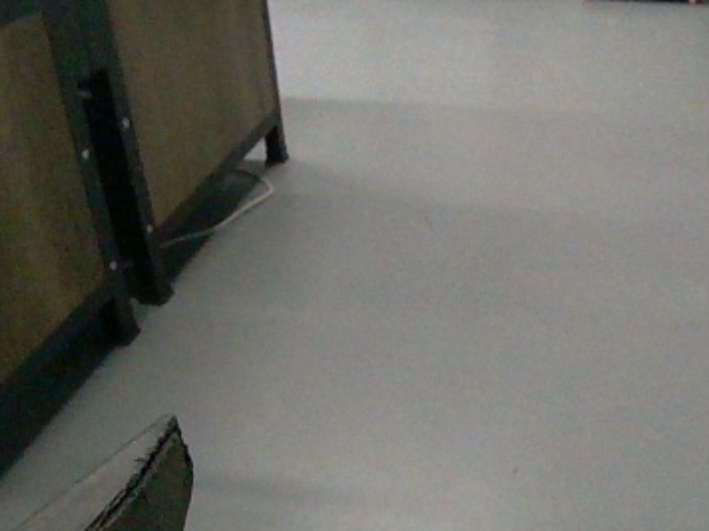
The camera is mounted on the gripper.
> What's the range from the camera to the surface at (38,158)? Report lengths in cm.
The surface at (38,158) sits about 103.3 cm away.
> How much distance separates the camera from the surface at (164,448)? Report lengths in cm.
The depth is 9.3 cm.
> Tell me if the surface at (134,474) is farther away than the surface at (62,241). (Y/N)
N.
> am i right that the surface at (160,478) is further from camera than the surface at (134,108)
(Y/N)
N.
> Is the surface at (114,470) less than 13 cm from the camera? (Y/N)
Y.
